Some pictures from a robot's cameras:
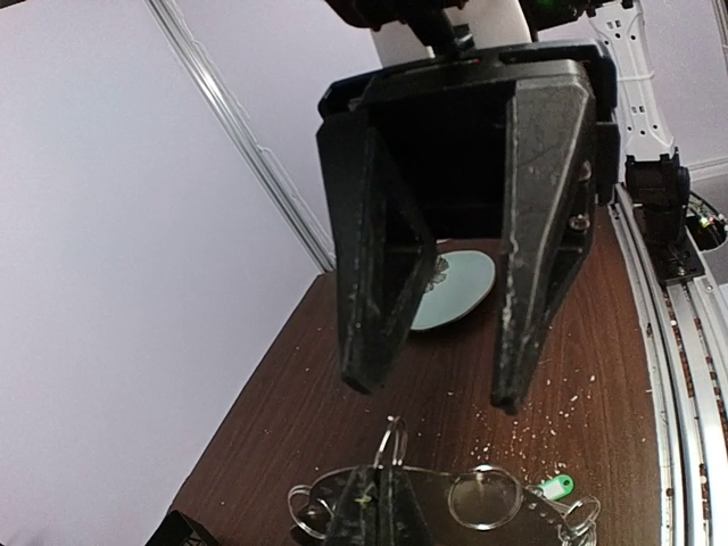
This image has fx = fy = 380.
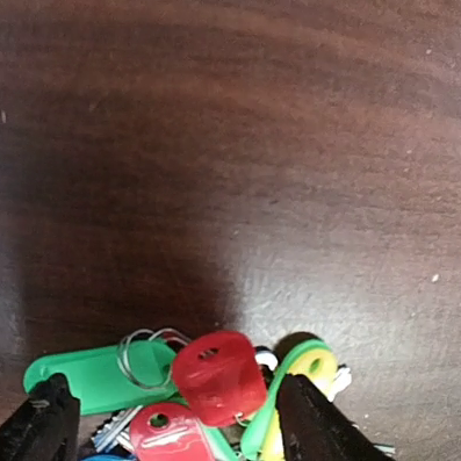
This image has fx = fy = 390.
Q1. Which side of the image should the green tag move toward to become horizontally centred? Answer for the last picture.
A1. right

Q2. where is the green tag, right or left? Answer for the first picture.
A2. right

